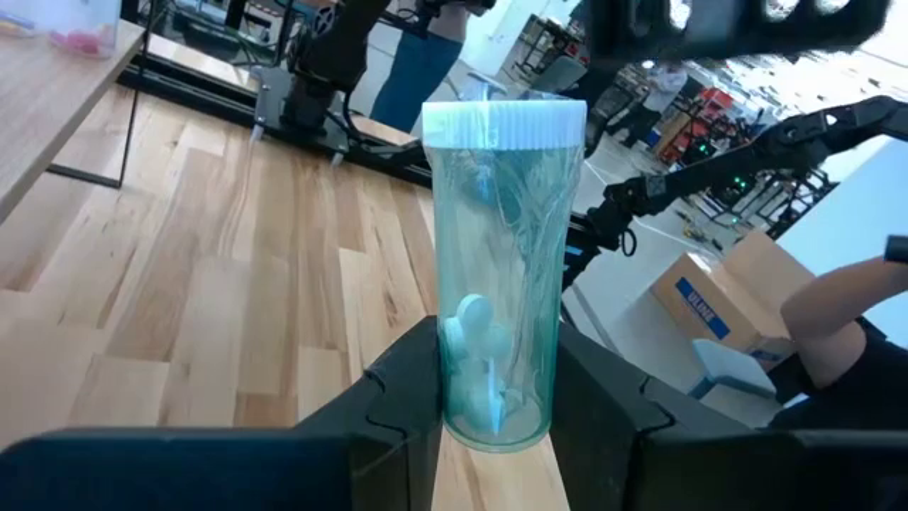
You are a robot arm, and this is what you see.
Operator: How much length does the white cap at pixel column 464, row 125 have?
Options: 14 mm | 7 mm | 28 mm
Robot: 28 mm
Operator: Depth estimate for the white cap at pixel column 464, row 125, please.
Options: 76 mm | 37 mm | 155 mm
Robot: 76 mm
